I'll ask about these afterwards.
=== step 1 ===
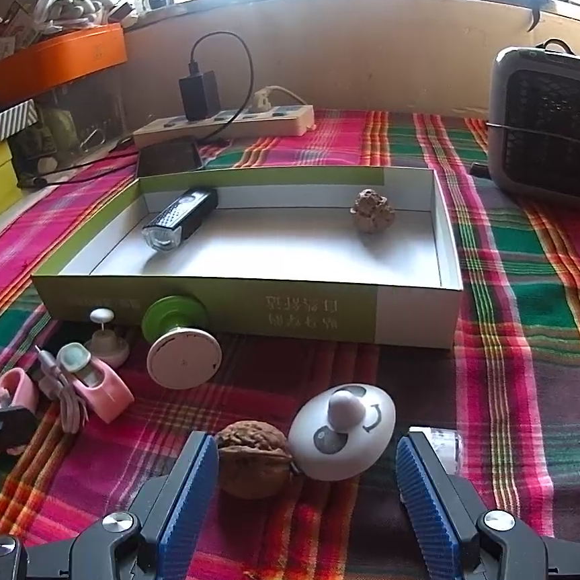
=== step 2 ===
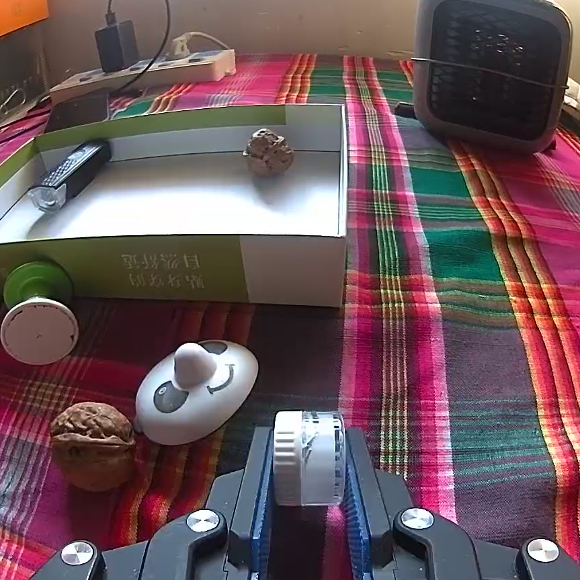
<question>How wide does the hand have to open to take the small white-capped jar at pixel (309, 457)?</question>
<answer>1.8 cm</answer>
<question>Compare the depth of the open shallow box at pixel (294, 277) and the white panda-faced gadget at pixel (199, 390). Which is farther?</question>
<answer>the open shallow box</answer>
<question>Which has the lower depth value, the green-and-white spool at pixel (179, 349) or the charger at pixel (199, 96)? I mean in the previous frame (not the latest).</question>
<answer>the green-and-white spool</answer>
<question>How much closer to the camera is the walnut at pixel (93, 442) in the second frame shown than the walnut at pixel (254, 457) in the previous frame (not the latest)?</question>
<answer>2.7 cm</answer>
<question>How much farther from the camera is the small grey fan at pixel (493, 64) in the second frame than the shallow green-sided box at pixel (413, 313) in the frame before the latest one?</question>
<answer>4.2 cm</answer>
